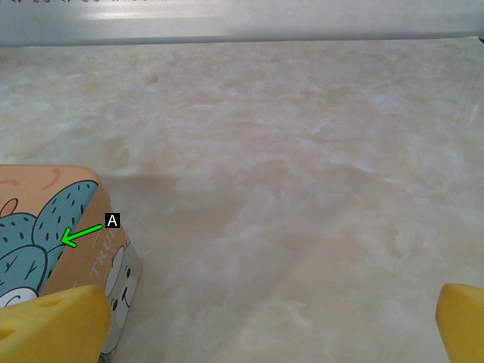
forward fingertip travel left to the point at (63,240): 3 cm
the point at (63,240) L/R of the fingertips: left
